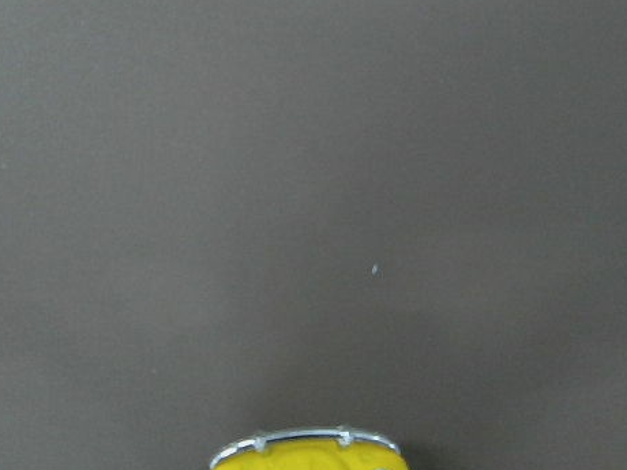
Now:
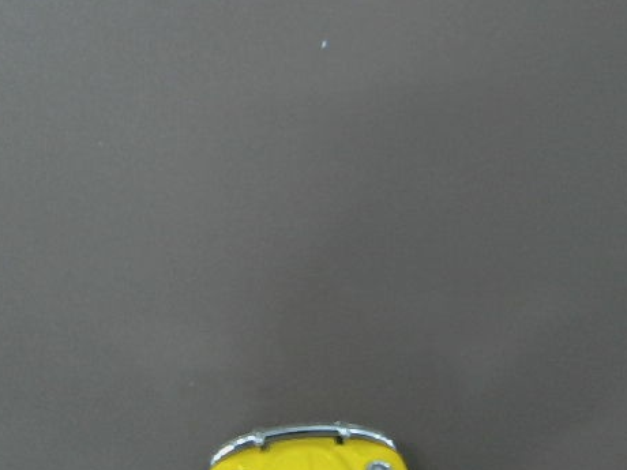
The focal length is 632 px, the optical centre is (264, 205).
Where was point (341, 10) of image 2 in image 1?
[382, 207]
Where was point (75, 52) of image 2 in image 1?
[119, 257]
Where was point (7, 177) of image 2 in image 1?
[56, 382]
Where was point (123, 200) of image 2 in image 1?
[169, 403]
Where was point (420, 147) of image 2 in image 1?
[463, 345]
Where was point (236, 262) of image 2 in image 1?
hidden
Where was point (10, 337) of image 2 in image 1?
out of view
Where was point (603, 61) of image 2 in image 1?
out of view
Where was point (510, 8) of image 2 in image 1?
[555, 201]
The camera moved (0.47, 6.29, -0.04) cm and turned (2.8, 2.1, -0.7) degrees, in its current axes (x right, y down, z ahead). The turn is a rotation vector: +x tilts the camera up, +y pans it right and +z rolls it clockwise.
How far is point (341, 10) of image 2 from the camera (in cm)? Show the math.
Same point in image 1: (382, 207)
Lens distortion: small
Without the rotation = (382, 207) rotated by (-2.8, -2.1, 0.7) degrees = (358, 239)
Disparity in y = 239 - 10 = 229 px
Pixels from centre = 239 - 205 = 34 px
Depth = (focal length * move down - pixels from centre * move ahead) / disparity = (632 * 6.29 - 34 * (-0.04)) / 229 = (3975.28 - (-1.36)) / 229 = 3976.64 / 229 = 17.4 cm
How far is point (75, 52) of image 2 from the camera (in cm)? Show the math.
Same point in image 1: (119, 257)
Lens distortion: small
Without the rotation = (119, 257) rotated by (-2.8, -2.1, 0.7) degrees = (93, 287)
Disparity in y = 287 - 52 = 235 px
Pixels from centre = 287 - 205 = 82 px
Depth = (focal length * move down - pixels from centre * move ahead) / disparity = (632 * 6.29 - 82 * (-0.04)) / 235 = (3975.28 - (-3.28)) / 235 = 3978.56 / 235 = 16.9 cm
